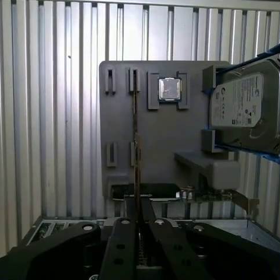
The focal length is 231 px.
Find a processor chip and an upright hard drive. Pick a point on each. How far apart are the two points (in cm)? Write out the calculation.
Processor chip: at (170, 89), depth ~ 34.5 cm
Upright hard drive: at (248, 107), depth ~ 26.5 cm
Offset across the image ~ 8.4 cm
Depth offset = 34.5 - 26.5 = 8.0 cm
Total distance = sqrt(offset across the image**2 + depth offset**2) = sqrt(8.4**2 + 8.0**2) = 11.6 cm
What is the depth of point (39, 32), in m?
0.344
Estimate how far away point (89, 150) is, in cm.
36.5
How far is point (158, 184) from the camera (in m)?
0.333
